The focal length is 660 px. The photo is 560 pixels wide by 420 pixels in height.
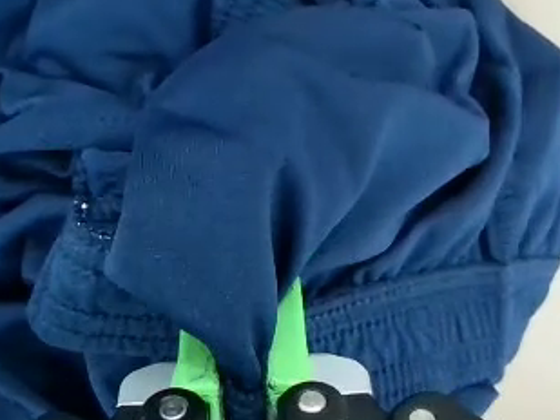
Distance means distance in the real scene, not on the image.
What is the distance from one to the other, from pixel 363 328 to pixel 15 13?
0.141 metres

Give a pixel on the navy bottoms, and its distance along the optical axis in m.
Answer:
[299,96], 0.143 m

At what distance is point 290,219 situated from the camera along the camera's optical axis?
0.443 feet

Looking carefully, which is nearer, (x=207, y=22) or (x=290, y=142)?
(x=290, y=142)

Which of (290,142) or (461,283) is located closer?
(290,142)

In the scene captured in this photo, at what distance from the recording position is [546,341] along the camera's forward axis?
318 mm

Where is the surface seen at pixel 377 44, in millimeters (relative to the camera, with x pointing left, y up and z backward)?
(-25, 41, -161)

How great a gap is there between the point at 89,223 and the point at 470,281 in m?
0.100

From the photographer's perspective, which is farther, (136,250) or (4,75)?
(4,75)

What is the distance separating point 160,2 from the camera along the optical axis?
0.620ft

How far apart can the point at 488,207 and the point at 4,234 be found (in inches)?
5.20

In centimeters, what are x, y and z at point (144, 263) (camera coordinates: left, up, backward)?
(2.7, -1.1, -13.0)

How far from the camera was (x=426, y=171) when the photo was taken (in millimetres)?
157

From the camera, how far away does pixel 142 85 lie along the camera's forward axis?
18.4cm

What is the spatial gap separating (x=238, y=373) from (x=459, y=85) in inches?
3.92

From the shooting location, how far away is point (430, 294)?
169mm

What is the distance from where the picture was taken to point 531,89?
197 mm

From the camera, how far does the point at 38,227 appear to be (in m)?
0.168
